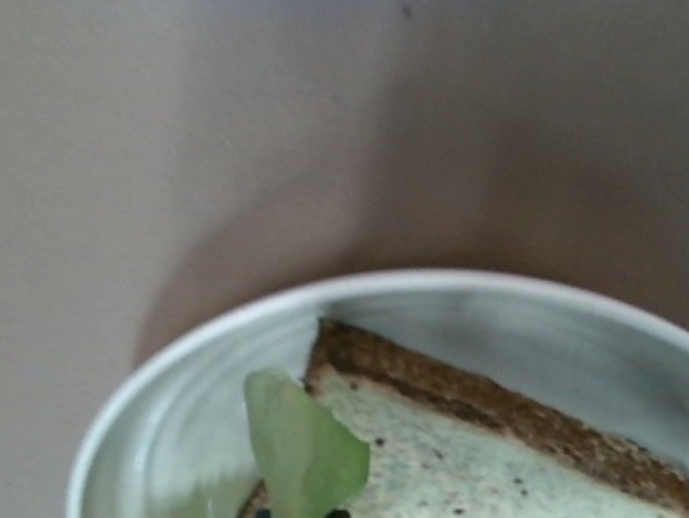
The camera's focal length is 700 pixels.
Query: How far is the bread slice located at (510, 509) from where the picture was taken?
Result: 0.174 meters
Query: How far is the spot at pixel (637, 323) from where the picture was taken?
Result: 0.147 meters
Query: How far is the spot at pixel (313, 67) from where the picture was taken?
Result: 0.146 meters
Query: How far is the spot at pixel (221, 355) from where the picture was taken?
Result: 0.164 meters
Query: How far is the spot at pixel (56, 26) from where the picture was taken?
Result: 0.150 meters
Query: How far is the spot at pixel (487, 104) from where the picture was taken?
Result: 0.145 meters
